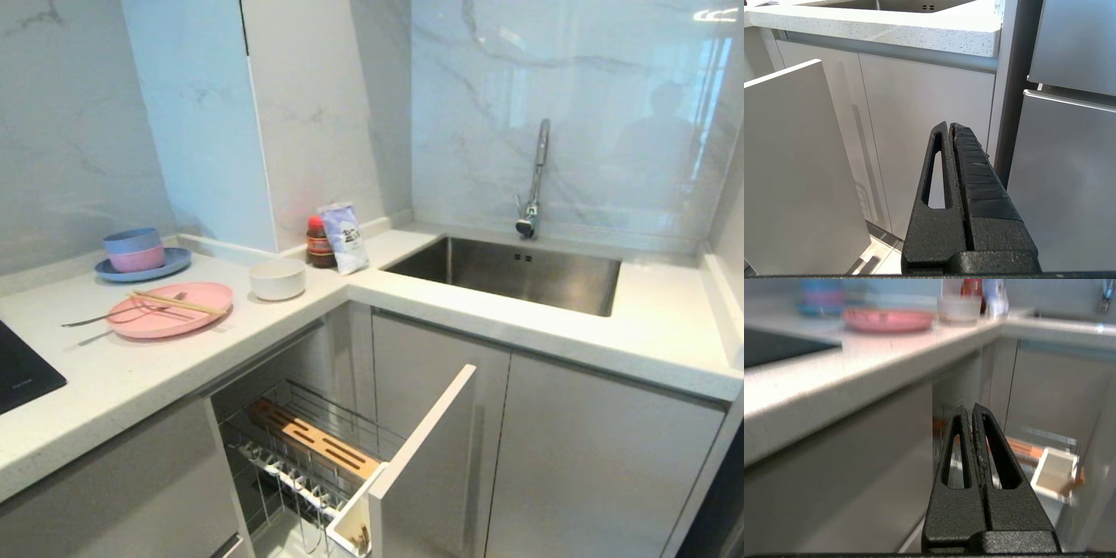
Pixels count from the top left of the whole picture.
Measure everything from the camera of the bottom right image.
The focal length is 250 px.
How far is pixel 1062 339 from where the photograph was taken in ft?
2.06

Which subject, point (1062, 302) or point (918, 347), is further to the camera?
point (1062, 302)

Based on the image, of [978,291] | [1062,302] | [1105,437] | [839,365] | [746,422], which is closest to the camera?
[746,422]

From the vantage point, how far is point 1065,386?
26.84 inches

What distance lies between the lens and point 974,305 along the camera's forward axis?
0.60m

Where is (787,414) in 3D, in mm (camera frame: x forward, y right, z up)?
(238, -130, 4)

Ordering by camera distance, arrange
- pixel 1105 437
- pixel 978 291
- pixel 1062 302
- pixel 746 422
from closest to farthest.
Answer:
pixel 746 422 < pixel 1105 437 < pixel 978 291 < pixel 1062 302

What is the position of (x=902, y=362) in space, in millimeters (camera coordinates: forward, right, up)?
(362, -40, 79)

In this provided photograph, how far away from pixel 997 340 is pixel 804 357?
543mm

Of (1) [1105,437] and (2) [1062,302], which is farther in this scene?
(2) [1062,302]

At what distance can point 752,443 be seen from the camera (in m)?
0.22

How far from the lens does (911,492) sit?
1.737 feet

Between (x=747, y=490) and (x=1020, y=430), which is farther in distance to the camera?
(x=1020, y=430)

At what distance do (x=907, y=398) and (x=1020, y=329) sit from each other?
425mm

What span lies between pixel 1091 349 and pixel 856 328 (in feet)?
1.85

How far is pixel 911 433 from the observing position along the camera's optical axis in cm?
47.5

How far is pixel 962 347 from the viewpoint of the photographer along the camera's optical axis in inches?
20.38

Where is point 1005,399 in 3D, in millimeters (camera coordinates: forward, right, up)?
(791, 239, 61)

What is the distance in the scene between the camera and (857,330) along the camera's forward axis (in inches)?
20.45

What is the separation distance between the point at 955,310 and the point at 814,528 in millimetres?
532

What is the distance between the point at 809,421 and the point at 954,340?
324mm

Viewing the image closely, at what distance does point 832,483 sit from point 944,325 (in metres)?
0.43

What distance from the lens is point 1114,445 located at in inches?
15.25
